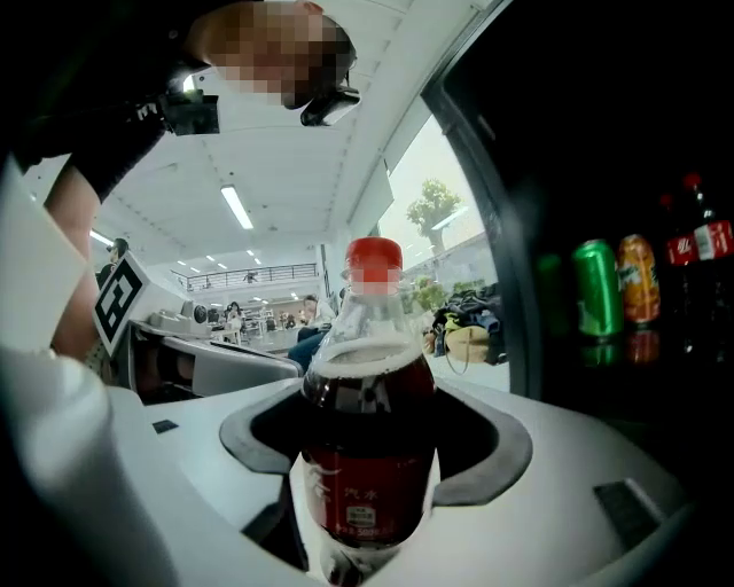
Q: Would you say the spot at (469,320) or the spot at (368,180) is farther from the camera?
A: The spot at (368,180).
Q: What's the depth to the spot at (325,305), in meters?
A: 2.37 m.
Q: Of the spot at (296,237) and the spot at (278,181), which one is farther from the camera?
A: The spot at (296,237).
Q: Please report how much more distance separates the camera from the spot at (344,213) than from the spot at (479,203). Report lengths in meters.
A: 2.07 m.
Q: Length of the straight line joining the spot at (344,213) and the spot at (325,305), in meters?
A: 1.68 m.
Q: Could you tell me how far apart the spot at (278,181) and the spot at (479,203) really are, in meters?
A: 2.56 m.
